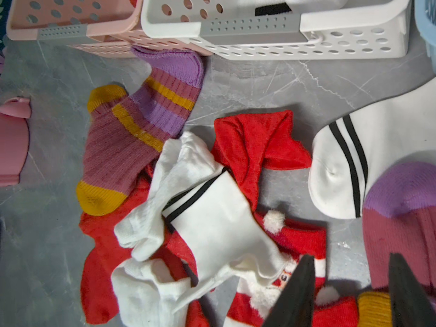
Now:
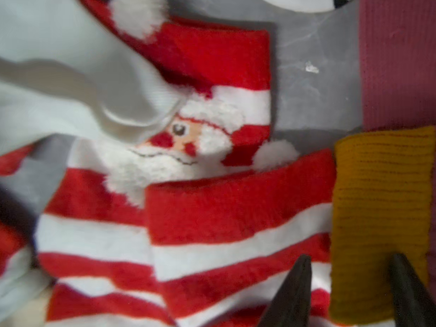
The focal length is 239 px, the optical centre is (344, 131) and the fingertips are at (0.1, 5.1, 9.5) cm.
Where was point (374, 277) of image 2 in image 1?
out of view
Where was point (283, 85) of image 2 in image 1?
[332, 254]
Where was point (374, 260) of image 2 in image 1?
out of view
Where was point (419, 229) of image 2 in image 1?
out of view
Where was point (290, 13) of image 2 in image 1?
[336, 219]
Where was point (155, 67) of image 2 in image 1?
[277, 246]
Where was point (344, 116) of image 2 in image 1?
[362, 274]
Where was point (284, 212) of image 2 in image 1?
out of view
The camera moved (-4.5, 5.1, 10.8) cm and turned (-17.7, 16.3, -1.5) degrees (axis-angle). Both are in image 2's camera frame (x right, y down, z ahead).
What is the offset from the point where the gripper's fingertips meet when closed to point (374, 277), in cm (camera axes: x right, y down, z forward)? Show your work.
Same point in image 1: out of view, so can't triangulate
Depth by eye: about 8.7 cm
Right of the camera: about 1.1 cm
Down from the camera: about 5.0 cm
From the fingertips = (right, down, depth) - fingertips = (1.1, 5.0, 8.7) - (0.1, 5.1, 9.5) = (1.0, -0.1, -0.8) cm
Between the fingers? yes
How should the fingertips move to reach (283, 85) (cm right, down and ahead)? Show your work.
Same point in image 1: (332, 254)
Lens distortion: small, but non-square pixels can throw off triangulation
Depth by eye: about 10.5 cm
Right of the camera = (x - centre x) * depth / focal length = (283 - 344) * 10.5 / 239 = -2.7 cm
Down from the camera = (y - centre y) * depth / focal length = (85 - 131) * 10.5 / 239 = -2.0 cm
From the fingertips = (right, down, depth) - fingertips = (-2.7, -2.0, 10.5) - (0.1, 5.1, 9.5) = (-2.8, -7.1, 1.0) cm
Between the fingers? no
